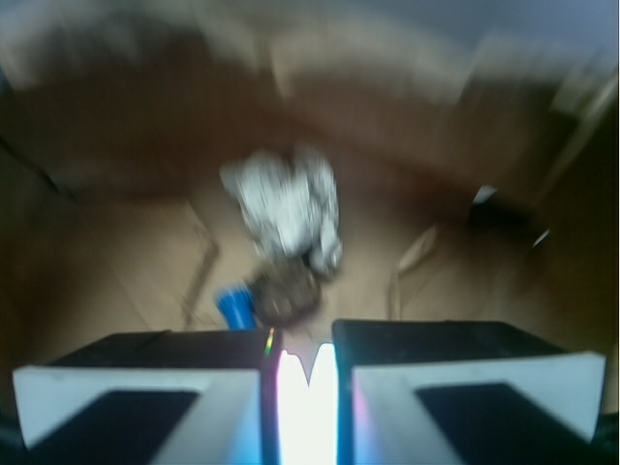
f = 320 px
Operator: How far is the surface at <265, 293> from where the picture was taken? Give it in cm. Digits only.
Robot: 15.8
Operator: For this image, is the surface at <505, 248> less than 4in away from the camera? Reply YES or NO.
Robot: NO
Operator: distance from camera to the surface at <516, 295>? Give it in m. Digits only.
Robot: 0.159
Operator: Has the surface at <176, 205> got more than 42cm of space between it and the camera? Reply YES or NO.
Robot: NO
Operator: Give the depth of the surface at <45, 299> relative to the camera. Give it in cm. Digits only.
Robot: 15.8
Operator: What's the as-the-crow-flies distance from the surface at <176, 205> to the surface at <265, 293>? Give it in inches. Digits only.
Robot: 2.9
